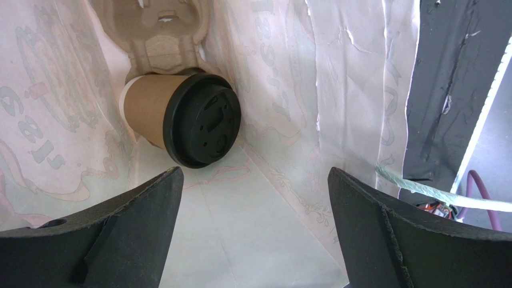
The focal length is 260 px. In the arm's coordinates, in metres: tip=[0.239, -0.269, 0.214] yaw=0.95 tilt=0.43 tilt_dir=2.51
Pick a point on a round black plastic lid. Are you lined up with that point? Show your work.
Round black plastic lid: at (180, 114)
Where the gripper would land: (259, 92)
Offset right in the image: about -0.063 m
Offset up in the image: about 0.015 m, ignoring height (the point only appears below the landing spot because of the viewpoint)
Image right, in the arm's axes = (cos(yaw), sin(yaw)) = (cos(0.95), sin(0.95)) = (0.582, 0.813)
Image up, in the arm's axes = (-sin(yaw), cos(yaw)) = (-0.813, 0.582)
Move = offset right * image right + offset up * image up = -0.063 * (0.582, 0.813) + 0.015 * (-0.813, 0.582) = (-0.049, -0.042) m
Goal = tip + move = (0.239, -0.269) + (-0.049, -0.042) = (0.190, -0.311) m
Distance to move = sqrt((-0.049)^2 + (-0.042)^2) = 0.065 m
Lined up (within 0.02 m)? 0.065 >= 0.02, so no
